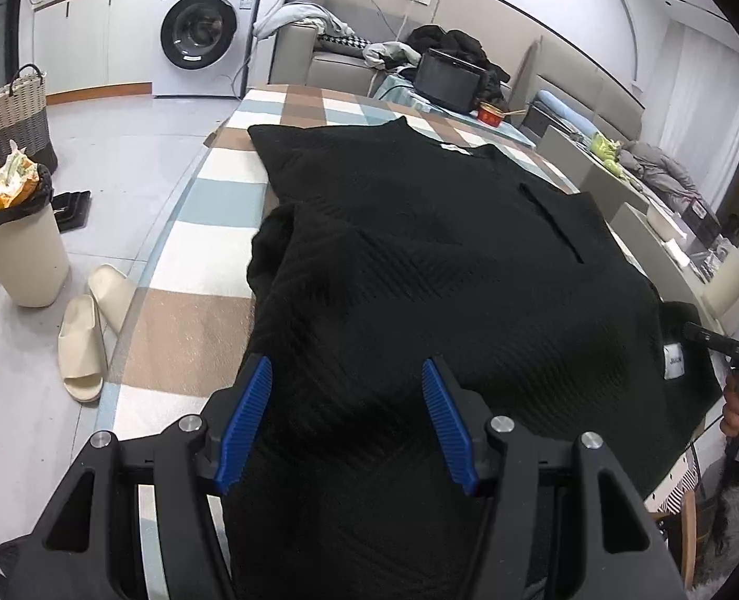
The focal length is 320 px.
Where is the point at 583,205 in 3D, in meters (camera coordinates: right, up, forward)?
(0.386, 0.159, 0.470)

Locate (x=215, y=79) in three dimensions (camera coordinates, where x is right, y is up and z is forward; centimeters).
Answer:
(-103.8, 152.3, 167.9)

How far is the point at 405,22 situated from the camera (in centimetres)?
210.3

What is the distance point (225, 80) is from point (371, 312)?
2363mm

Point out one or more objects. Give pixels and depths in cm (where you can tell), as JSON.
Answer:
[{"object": "washing machine", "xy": [203, 33], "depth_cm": 141.0}, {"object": "laptop", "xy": [446, 82], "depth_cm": 113.7}, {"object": "black ribbed knit garment", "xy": [423, 263], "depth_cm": 20.6}, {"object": "checked table", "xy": [182, 325], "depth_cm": 18.3}, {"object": "full bin", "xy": [20, 242]}]

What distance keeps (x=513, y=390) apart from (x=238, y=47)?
2379 millimetres

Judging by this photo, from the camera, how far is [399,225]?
0.882 feet

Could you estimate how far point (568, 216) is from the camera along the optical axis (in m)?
0.42

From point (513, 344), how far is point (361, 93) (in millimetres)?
1994

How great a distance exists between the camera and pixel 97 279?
2.197 feet

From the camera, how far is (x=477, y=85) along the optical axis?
1.15 metres

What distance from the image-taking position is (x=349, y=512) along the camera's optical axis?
12.1cm

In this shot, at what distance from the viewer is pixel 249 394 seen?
0.09 metres

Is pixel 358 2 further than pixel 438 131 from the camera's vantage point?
Yes

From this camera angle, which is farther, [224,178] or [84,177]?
[84,177]

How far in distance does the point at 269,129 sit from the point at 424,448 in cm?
37.0

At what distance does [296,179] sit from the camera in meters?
0.28

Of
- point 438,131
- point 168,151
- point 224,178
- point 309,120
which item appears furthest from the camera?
point 168,151
